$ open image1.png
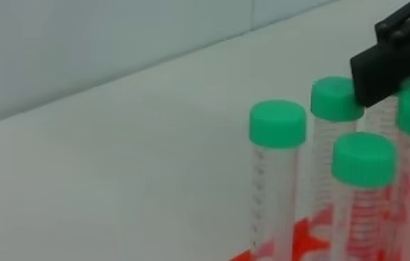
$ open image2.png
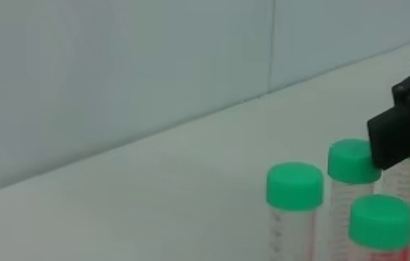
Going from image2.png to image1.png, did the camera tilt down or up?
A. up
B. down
B. down

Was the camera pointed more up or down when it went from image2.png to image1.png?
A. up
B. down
B. down

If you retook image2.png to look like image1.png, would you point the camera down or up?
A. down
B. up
A. down

